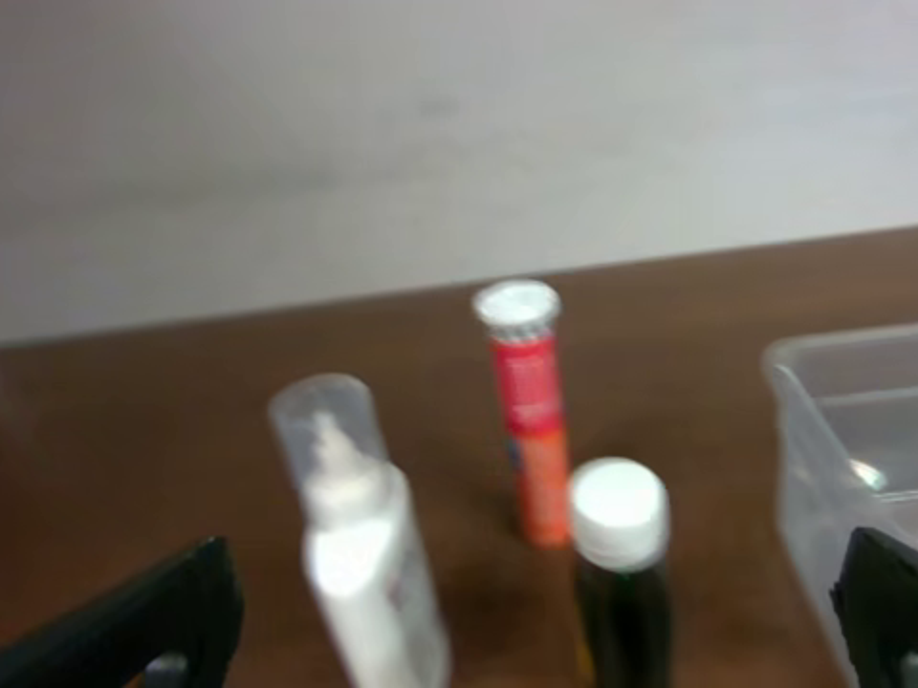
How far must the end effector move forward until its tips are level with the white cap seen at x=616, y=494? ~3in.
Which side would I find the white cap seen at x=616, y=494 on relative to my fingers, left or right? Right.
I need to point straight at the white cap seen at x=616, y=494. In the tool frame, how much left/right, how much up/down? Right 1in and down 2in.
